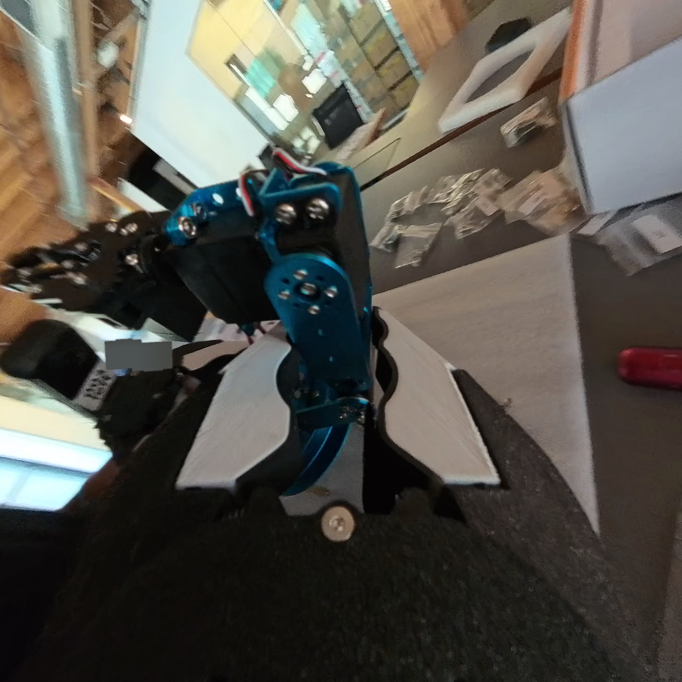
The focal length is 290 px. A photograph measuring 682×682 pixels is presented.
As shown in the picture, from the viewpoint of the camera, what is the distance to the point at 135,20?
3859 mm

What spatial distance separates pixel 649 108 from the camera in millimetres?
145

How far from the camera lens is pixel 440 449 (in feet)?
0.225

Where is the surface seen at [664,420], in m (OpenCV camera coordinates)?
(0.149, 0.036, 0.132)

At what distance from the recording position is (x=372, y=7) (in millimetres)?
3050

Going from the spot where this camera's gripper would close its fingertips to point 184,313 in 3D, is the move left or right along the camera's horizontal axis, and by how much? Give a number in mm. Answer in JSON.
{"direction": "left", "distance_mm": 88}

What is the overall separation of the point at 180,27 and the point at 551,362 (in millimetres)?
5980

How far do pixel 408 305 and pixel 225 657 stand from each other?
0.278 meters

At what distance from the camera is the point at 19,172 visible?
12.975 feet

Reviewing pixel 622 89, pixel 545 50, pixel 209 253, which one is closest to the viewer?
pixel 209 253

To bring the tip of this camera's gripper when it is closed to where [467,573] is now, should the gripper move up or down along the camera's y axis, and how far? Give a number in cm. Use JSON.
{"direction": "down", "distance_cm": 5.2}

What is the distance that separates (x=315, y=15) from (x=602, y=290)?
4.841 metres

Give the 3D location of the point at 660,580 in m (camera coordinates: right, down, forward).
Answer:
(0.125, 0.094, 0.112)

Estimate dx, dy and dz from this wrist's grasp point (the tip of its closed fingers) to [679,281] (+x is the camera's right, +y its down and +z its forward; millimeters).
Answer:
(181, -17, 0)

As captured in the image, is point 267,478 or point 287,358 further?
point 287,358

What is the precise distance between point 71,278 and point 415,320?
24.2 centimetres

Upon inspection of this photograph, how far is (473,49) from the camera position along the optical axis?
1160 millimetres

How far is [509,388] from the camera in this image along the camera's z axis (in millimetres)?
185

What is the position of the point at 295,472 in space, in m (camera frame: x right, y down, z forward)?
(-0.012, 0.036, 0.077)

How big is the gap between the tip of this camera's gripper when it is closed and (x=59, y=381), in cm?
21.0

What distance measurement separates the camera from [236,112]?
15.163 feet

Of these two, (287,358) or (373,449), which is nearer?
(287,358)

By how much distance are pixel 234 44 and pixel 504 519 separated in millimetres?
5687

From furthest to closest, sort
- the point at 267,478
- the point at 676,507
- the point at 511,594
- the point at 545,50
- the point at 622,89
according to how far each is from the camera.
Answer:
the point at 545,50
the point at 622,89
the point at 676,507
the point at 267,478
the point at 511,594

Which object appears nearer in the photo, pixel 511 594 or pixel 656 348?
pixel 511 594

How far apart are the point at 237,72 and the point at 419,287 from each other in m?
5.648

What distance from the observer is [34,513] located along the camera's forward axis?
0.787 ft
